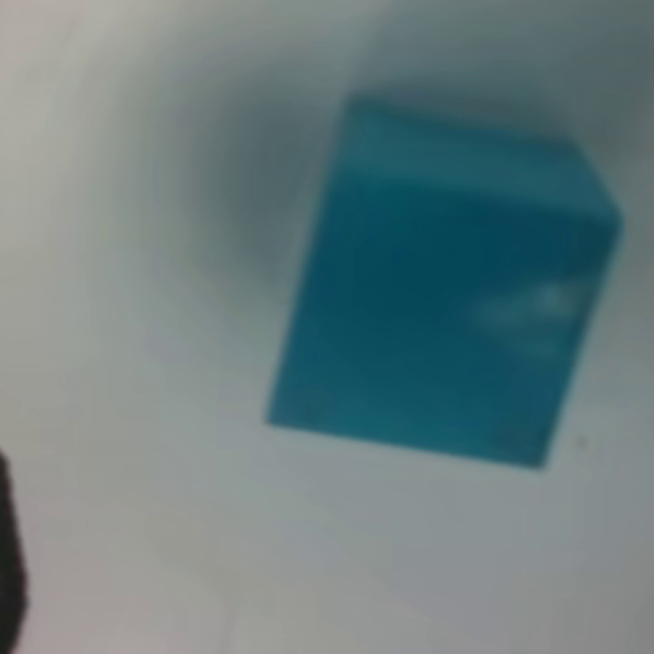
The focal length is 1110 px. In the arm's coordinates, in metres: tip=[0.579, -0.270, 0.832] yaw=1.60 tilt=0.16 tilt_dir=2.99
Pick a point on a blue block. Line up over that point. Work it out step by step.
Blue block: at (467, 239)
Going straight down, the gripper lands at: (399, 384)
Gap right in the picture ≈ 0.009 m
Gap up in the picture ≈ 0.021 m
Picture right, in the arm's axes = (cos(yaw), sin(yaw)) = (cos(1.60), sin(1.60)) = (-0.029, 1.000)
Picture up, in the arm's axes = (-sin(yaw), cos(yaw)) = (-1.000, -0.029)
Move = gap right × picture right + gap up × picture up = 0.009 × (-0.029, 1.000) + 0.021 × (-1.000, -0.029) = (-0.021, 0.008) m
Target = tip + move = (0.579, -0.270) + (-0.021, 0.008) = (0.558, -0.262) m
Length of the move = √((-0.021)² + 0.008²) = 0.022 m
Already lined up (within 0.02 m)? 0.022 ≥ 0.02, so no
